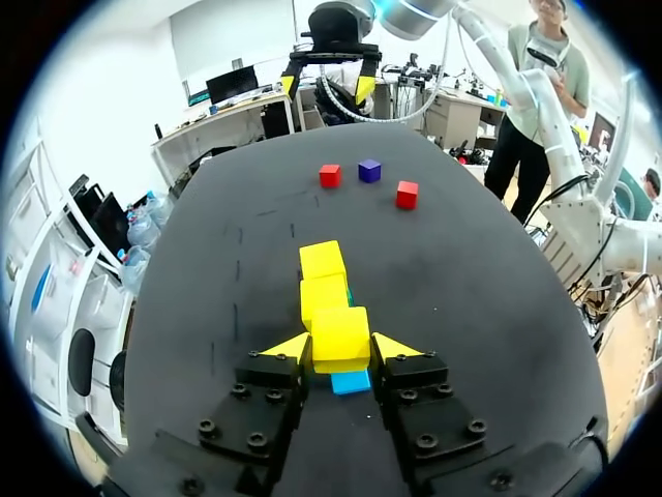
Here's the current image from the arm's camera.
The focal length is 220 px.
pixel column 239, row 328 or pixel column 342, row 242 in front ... pixel column 239, row 328
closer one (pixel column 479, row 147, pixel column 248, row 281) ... pixel column 248, row 281
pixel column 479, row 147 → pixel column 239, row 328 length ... 245.3 cm
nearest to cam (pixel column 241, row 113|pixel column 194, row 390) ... pixel column 194, row 390
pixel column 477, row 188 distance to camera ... 35.9 cm
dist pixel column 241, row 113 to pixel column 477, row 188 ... 307.8 cm
